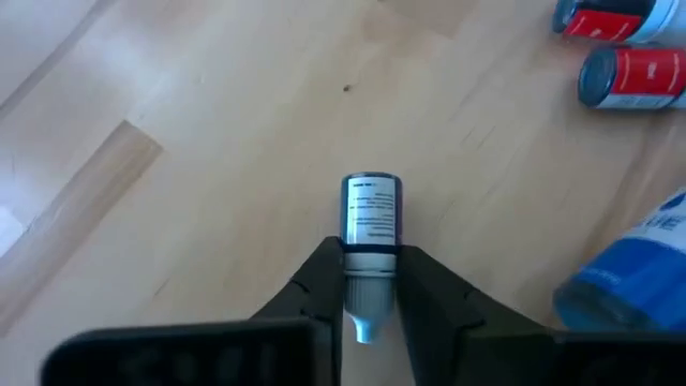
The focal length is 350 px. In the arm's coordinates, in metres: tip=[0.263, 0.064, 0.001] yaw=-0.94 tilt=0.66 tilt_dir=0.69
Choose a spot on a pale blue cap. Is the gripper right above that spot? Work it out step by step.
Pale blue cap: at (364, 323)
Where the gripper would land: (378, 258)
Offset right in the image: about -0.005 m
Offset up in the image: about -0.019 m
Image right, in the arm's axes = (cos(yaw), sin(yaw)) = (cos(-0.94), sin(-0.94)) = (0.590, -0.808)
Image up, in the arm's axes = (-sin(yaw), cos(yaw)) = (0.808, 0.590)
Move = offset right * image right + offset up * image up = -0.005 * (0.590, -0.808) + (-0.019) * (0.808, 0.590) = (-0.018, -0.007) m
New position = tip + move = (0.263, 0.064) + (-0.018, -0.007) = (0.245, 0.057) m
Length of the move = sqrt((-0.018)^2 + (-0.007)^2) = 0.019 m
Lined up (within 0.02 m)? 0.019 < 0.02, so yes
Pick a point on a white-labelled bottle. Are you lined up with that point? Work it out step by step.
White-labelled bottle: at (372, 209)
Where the gripper would land: (378, 258)
Offset right in the image: about -0.002 m
Offset up in the image: about 0.011 m
Image right, in the arm's axes = (cos(yaw), sin(yaw)) = (cos(-0.94), sin(-0.94)) = (0.590, -0.808)
Image up, in the arm's axes = (-sin(yaw), cos(yaw)) = (0.808, 0.590)
Move = offset right * image right + offset up * image up = -0.002 * (0.590, -0.808) + 0.011 * (0.808, 0.590) = (0.008, 0.008) m
New position = tip + move = (0.263, 0.064) + (0.008, 0.008) = (0.271, 0.072) m
Length of the move = sqrt(0.008^2 + 0.008^2) = 0.011 m
Lined up (within 0.02 m)? 0.011 < 0.02, so yes
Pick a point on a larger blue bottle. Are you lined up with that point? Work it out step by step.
Larger blue bottle: at (632, 281)
Where the gripper would land: (378, 258)
Offset right in the image: about 0.057 m
Offset up in the image: about -0.009 m
Image right, in the arm's axes = (cos(yaw), sin(yaw)) = (cos(-0.94), sin(-0.94)) = (0.590, -0.808)
Image up, in the arm's axes = (-sin(yaw), cos(yaw)) = (0.808, 0.590)
Move = offset right * image right + offset up * image up = 0.057 * (0.590, -0.808) + (-0.009) * (0.808, 0.590) = (0.026, -0.051) m
New position = tip + move = (0.263, 0.064) + (0.026, -0.051) = (0.289, 0.013) m
Length of the move = sqrt(0.026^2 + (-0.051)^2) = 0.057 m
Lined up (within 0.02 m)? 0.057 >= 0.02, so no
